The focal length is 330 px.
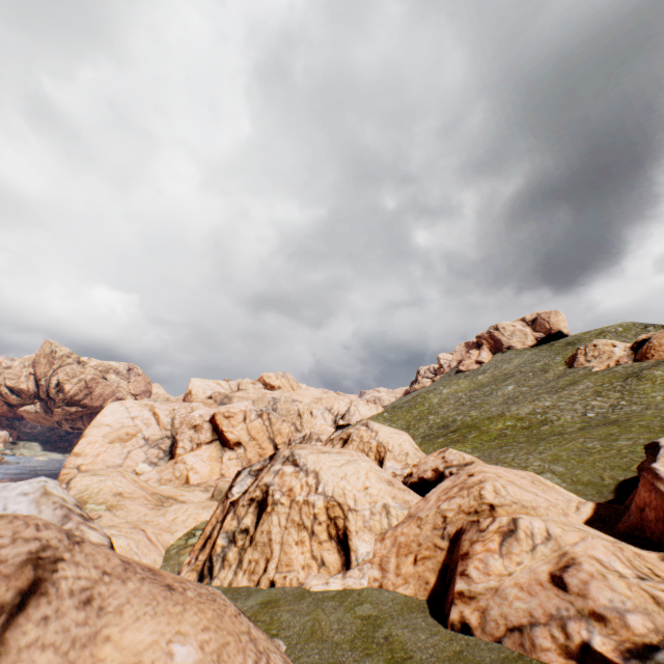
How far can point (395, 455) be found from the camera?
2947 cm

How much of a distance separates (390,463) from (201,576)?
1656 centimetres

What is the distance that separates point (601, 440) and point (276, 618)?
2818 cm

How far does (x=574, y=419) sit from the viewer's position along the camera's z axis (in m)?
41.5

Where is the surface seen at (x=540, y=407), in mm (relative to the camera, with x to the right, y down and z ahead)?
(31504, 11392, 50281)

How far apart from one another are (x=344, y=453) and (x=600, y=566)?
13.5 metres

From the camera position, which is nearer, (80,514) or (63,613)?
(63,613)

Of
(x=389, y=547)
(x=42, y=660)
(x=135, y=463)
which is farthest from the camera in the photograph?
(x=135, y=463)

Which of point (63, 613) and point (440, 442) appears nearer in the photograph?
point (63, 613)

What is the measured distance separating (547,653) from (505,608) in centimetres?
125

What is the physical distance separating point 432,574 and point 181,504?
20.8 metres

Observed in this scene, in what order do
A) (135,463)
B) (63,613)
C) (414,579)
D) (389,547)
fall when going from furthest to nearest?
(135,463) > (389,547) > (414,579) > (63,613)

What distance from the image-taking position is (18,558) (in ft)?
18.2

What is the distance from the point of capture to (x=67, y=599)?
572 centimetres

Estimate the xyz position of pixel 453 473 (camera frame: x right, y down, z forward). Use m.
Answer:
(6.70, 7.78, 18.25)

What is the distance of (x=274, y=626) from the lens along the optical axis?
10625mm

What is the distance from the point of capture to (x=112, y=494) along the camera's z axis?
29375 millimetres

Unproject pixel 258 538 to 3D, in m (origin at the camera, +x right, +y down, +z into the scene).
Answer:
(-3.59, 10.15, 16.28)

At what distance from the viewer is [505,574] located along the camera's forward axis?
8961mm

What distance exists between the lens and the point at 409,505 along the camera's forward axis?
1628cm

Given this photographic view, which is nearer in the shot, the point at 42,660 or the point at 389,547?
the point at 42,660

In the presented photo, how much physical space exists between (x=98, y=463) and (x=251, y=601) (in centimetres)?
6962

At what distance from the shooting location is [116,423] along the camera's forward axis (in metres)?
71.3
